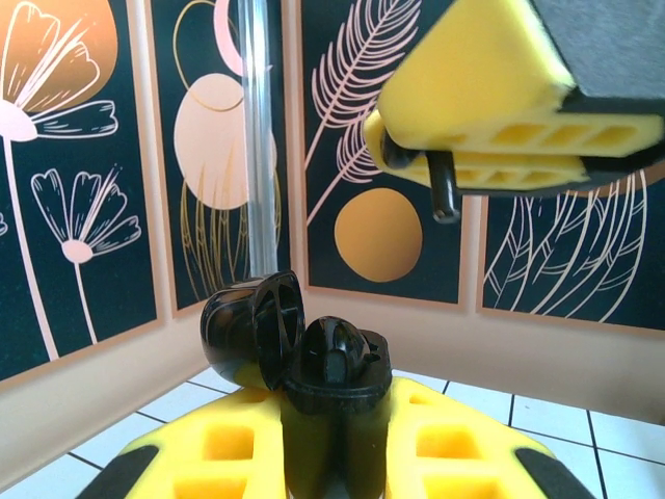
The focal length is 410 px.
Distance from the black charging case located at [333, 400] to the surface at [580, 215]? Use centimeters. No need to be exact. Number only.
68

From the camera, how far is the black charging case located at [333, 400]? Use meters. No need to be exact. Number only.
0.07

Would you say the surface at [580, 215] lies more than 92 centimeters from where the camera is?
nope

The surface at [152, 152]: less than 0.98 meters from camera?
yep

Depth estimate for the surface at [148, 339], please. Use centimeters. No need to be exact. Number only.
66

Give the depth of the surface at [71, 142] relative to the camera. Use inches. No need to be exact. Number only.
21

